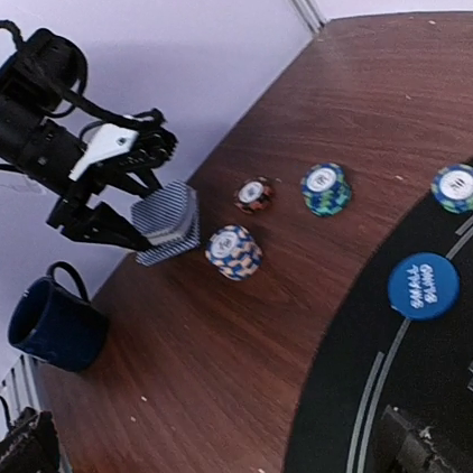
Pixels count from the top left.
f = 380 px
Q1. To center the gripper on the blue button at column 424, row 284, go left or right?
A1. Right

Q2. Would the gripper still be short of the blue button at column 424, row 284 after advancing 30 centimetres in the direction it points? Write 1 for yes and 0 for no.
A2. 0

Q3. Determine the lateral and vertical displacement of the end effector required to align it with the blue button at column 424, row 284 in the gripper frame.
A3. Right by 13.6 centimetres; down by 3.1 centimetres

